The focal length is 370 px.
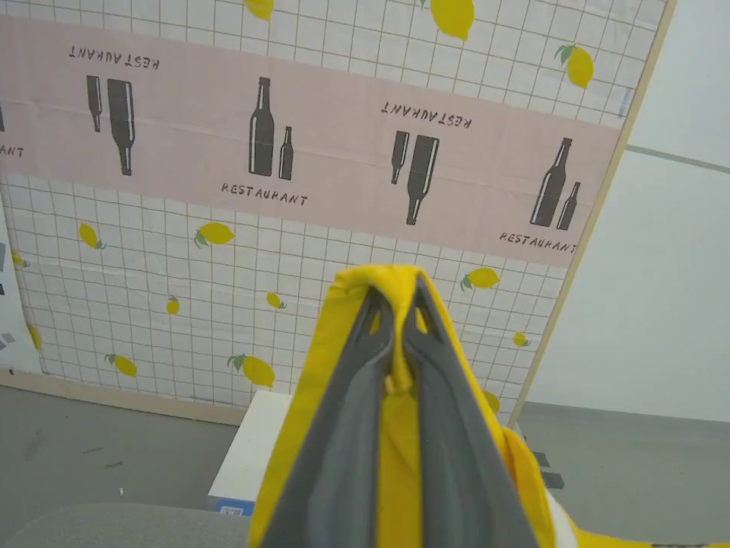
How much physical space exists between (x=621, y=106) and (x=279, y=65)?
647mm

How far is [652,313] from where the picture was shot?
1.039 metres

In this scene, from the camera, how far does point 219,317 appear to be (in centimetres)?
88.9

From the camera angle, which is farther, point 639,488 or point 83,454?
point 639,488

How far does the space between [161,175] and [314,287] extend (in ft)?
1.254

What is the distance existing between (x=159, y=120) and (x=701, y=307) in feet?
4.825

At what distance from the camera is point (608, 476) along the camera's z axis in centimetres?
105.8

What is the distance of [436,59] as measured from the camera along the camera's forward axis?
648 mm

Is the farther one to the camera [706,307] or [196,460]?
[706,307]

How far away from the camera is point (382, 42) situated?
64.0 centimetres

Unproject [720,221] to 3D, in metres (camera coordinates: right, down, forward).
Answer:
(0.953, -0.141, 0.918)

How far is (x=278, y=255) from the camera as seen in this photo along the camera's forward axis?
0.817 meters

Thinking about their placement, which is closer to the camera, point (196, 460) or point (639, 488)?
point (196, 460)

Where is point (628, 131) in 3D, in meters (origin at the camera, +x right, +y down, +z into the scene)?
(0.512, -0.278, 0.679)

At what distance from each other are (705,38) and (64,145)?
4.545 feet

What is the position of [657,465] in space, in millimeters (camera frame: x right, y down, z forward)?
(917, 604, 1108)

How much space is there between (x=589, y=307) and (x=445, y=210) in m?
0.597

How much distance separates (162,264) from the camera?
0.836 meters

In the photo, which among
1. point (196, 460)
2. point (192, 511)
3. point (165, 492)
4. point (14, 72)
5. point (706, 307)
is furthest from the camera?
point (706, 307)

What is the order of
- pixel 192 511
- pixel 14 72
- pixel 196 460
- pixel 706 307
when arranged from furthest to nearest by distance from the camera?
pixel 706 307
pixel 196 460
pixel 14 72
pixel 192 511

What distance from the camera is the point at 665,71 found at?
778mm

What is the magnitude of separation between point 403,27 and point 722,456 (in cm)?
164.3

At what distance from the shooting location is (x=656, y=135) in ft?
2.744
